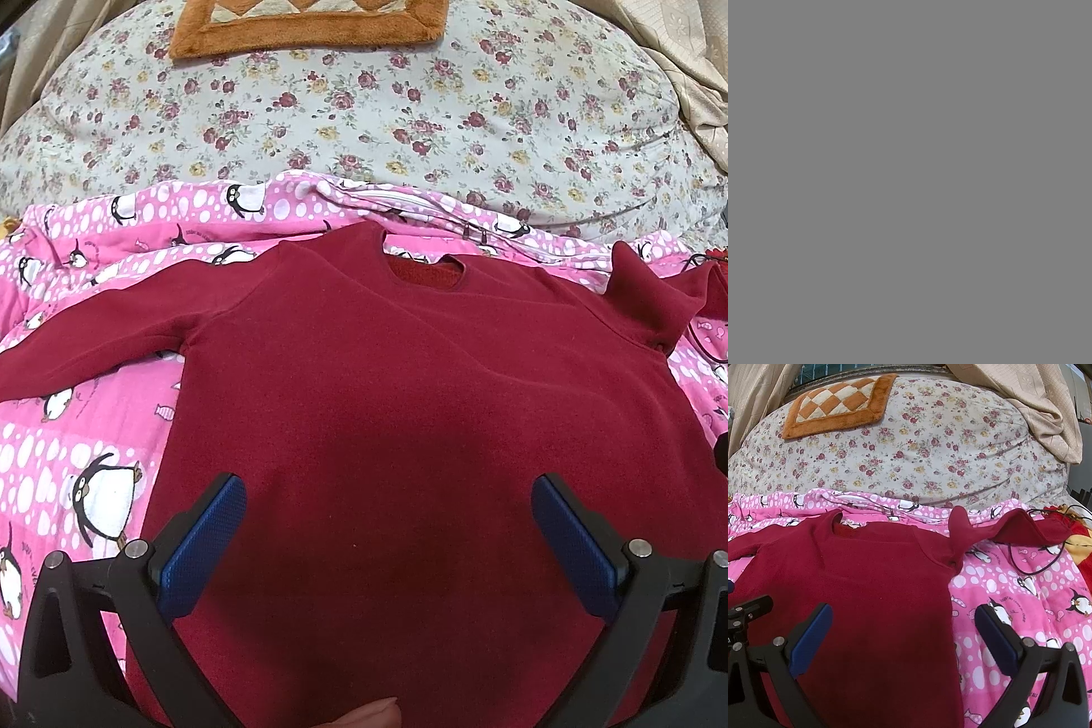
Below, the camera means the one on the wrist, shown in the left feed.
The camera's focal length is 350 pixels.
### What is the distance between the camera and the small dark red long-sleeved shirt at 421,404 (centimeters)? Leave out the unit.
18.3

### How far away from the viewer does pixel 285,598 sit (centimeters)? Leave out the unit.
11.1

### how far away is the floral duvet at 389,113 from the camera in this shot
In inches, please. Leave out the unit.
14.6

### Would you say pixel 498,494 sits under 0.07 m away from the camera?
No.

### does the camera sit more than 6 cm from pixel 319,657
Yes.

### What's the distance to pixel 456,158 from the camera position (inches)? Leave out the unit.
14.8

